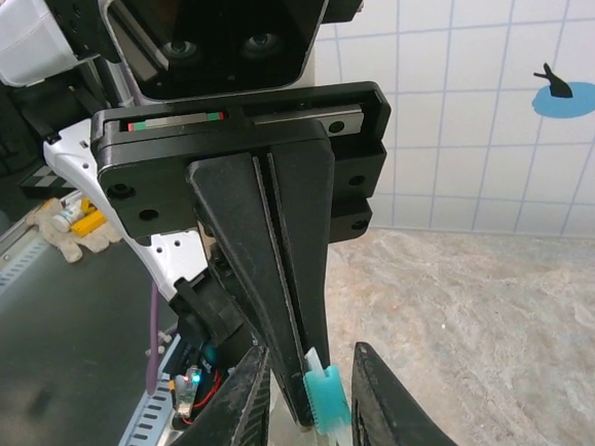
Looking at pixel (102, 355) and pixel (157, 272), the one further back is pixel (102, 355).
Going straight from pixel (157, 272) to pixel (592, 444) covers 17.7 inches.
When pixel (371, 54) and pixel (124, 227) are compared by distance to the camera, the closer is pixel (124, 227).
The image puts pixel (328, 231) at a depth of 4.7 inches.
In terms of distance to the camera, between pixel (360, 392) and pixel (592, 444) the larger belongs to pixel (592, 444).
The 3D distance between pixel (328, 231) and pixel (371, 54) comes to 19.1 inches.
